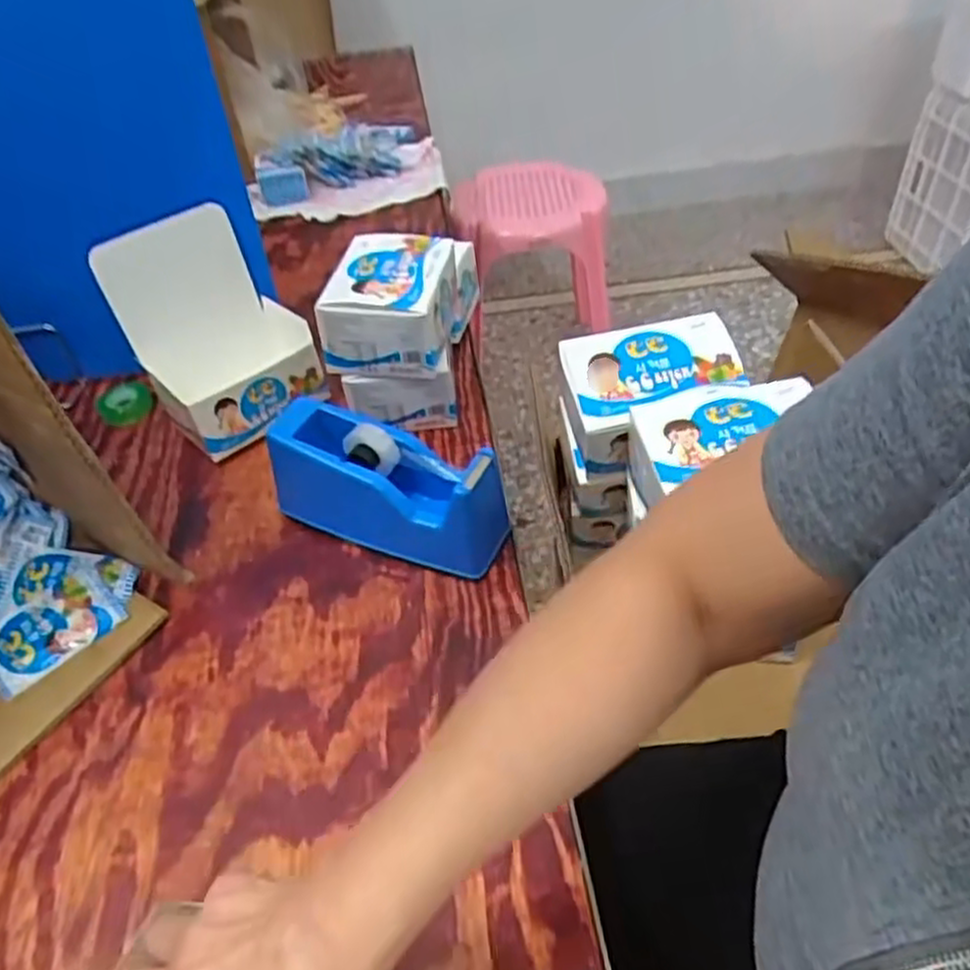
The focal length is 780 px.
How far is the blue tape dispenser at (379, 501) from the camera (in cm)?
67.4
